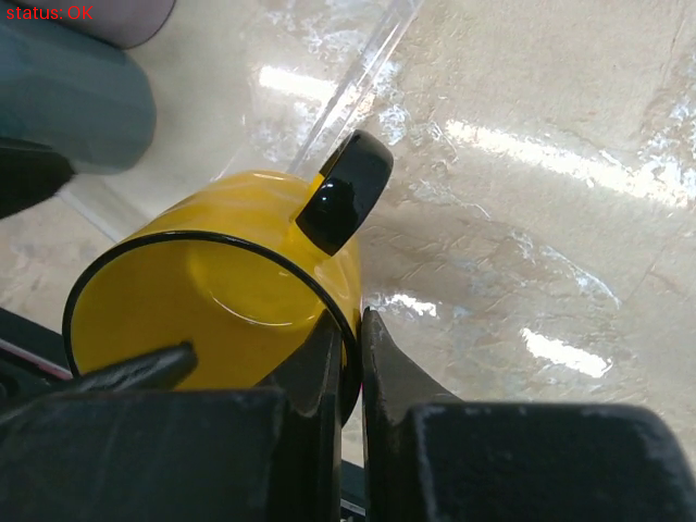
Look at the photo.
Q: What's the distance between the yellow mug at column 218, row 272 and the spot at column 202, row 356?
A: Roughly 35mm
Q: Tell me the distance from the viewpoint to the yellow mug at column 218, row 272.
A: Roughly 180mm
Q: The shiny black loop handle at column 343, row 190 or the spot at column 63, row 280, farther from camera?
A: The spot at column 63, row 280
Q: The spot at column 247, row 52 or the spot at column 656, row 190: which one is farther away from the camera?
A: The spot at column 247, row 52
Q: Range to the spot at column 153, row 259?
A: Roughly 151mm
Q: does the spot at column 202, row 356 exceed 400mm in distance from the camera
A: No
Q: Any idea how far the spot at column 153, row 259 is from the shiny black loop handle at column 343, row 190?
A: Roughly 81mm
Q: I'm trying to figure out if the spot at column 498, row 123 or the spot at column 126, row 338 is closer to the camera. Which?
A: The spot at column 126, row 338
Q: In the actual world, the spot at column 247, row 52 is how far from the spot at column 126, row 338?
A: Roughly 188mm
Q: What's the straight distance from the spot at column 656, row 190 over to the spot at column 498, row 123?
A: Roughly 86mm
